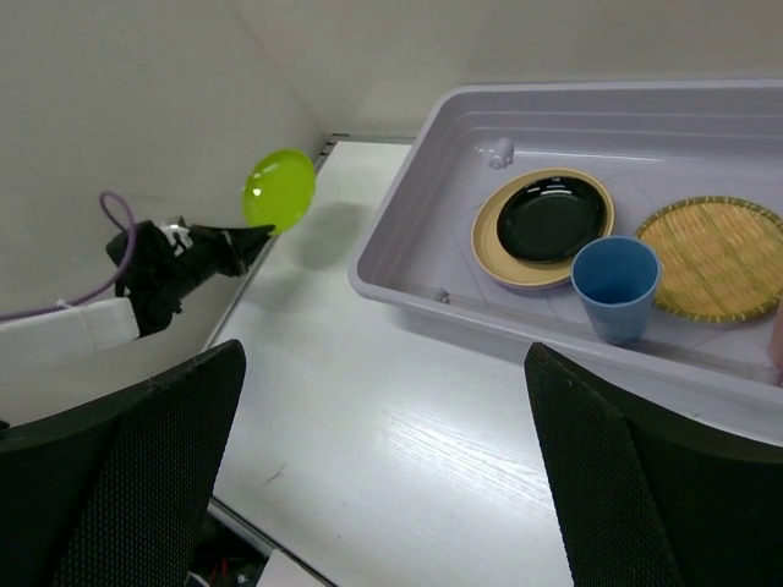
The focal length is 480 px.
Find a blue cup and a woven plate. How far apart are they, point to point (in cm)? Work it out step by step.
Blue cup: at (616, 272), depth ~ 55.0 cm
Woven plate: at (716, 243), depth ~ 59.0 cm
Difference in the image plane ~ 14.9 cm
Depth difference = 59.0 - 55.0 = 4.0 cm
Distance = sqrt(difference in the image plane**2 + depth difference**2) = sqrt(14.9**2 + 4.0**2) = 15.4 cm
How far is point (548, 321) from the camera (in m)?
0.641
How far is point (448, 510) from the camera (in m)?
0.578
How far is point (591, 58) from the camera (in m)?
0.642
